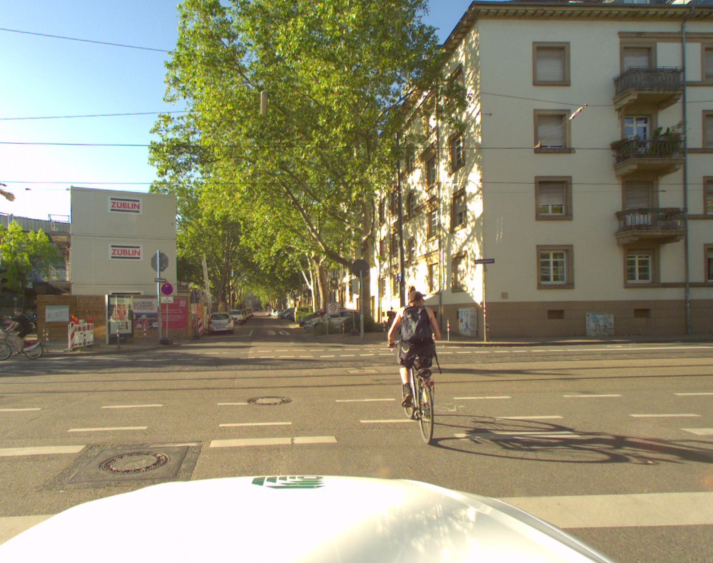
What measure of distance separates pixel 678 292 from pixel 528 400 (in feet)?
66.1

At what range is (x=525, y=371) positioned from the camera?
1117 centimetres

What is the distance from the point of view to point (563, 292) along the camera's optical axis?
73.4 feet

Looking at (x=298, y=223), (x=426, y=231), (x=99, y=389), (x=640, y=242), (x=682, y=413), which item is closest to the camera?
(x=682, y=413)

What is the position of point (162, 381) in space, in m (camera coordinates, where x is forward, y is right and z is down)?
(9.09, -4.39, 2.22)

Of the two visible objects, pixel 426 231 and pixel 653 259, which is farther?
pixel 426 231

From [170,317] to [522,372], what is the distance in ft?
63.2

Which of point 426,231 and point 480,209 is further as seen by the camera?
point 426,231

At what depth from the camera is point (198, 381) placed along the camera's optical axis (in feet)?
30.0

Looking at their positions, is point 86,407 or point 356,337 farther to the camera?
point 356,337

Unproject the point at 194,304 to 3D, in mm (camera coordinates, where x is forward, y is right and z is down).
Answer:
(26619, -10553, 1449)

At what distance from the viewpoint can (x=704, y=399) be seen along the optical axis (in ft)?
26.9

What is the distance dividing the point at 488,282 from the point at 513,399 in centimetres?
1451

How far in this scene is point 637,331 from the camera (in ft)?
75.6

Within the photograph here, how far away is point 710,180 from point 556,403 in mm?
22729

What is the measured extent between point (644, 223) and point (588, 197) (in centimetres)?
257

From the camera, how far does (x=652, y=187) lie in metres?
23.9

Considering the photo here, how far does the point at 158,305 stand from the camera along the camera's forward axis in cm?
2355

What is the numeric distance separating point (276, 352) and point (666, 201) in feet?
65.7

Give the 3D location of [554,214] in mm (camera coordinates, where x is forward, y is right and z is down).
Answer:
(22438, 8825, -2971)

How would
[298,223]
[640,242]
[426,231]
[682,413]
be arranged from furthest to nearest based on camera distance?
1. [298,223]
2. [426,231]
3. [640,242]
4. [682,413]

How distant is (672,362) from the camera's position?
12988 millimetres

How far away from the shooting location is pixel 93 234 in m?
23.5
